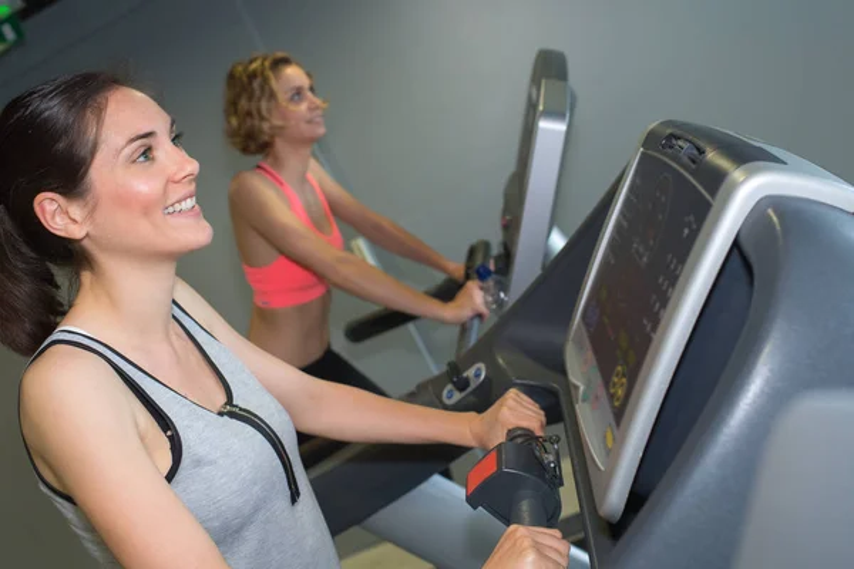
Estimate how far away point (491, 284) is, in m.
1.975
